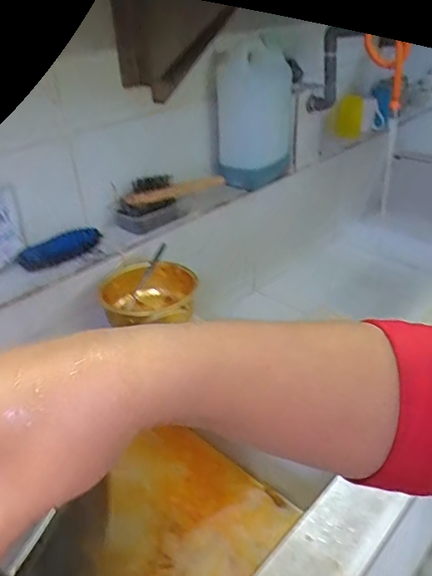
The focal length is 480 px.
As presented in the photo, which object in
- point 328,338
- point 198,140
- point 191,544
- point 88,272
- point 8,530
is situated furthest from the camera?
point 198,140

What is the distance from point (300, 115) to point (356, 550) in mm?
823

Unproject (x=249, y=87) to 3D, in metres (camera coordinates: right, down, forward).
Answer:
(0.068, -0.408, 0.969)

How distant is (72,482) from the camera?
7.36 inches

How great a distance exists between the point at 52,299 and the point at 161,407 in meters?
0.646

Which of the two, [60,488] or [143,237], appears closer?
[60,488]

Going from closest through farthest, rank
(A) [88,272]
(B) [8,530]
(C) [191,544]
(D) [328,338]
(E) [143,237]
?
(B) [8,530]
(D) [328,338]
(C) [191,544]
(A) [88,272]
(E) [143,237]

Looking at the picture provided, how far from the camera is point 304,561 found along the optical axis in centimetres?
49.7

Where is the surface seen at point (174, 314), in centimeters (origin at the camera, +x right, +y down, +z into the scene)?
(-6.6, 4.2, 75.4)

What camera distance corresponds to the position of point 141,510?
754 mm

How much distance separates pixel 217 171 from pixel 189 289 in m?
0.310

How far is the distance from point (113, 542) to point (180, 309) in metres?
0.362

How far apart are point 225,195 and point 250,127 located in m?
0.159

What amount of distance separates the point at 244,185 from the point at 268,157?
114mm

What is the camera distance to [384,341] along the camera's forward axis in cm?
25.1

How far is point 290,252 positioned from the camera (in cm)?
119.6

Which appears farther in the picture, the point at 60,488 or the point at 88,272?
the point at 88,272

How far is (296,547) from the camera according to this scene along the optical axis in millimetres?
509

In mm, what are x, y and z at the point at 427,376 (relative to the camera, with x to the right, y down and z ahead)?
(110, 46, 247)

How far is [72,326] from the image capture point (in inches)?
31.68

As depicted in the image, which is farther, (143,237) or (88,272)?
(143,237)

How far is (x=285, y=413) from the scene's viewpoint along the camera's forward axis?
0.216m

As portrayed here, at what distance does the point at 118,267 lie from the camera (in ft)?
2.856
